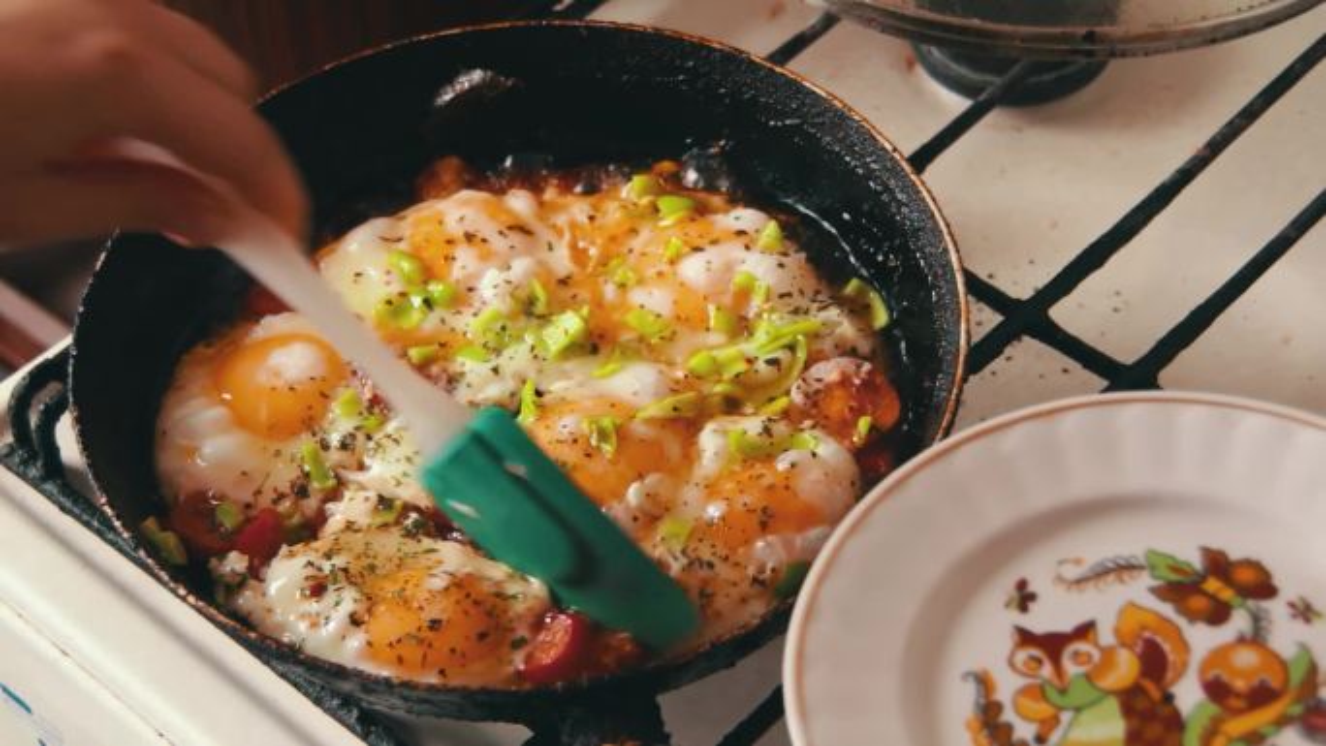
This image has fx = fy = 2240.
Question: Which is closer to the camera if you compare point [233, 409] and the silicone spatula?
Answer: The silicone spatula.

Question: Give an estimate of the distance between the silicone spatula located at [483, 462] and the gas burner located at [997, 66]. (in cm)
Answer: 34.4 cm.

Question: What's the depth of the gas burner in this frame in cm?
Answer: 83.1 cm.

